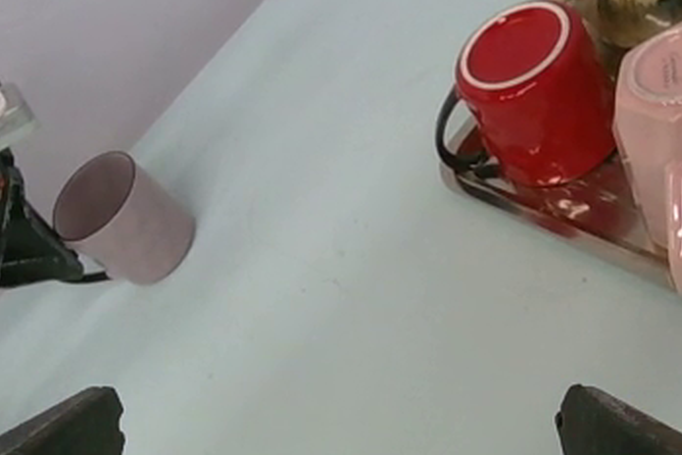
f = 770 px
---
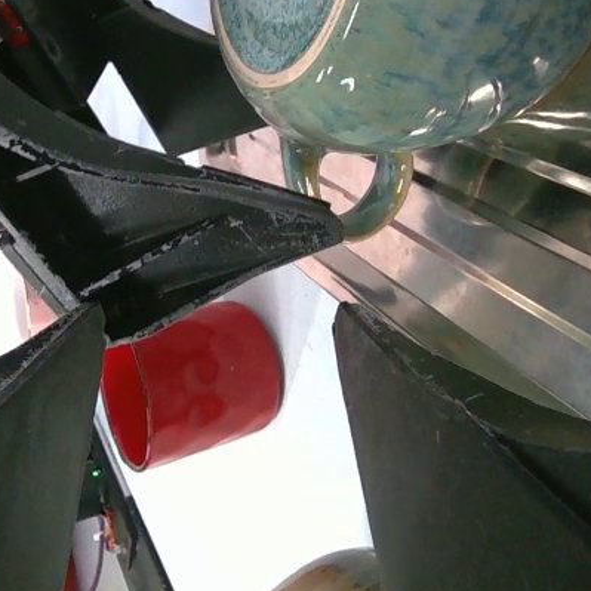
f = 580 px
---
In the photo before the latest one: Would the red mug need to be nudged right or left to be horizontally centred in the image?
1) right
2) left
2
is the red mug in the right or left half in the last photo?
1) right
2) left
2
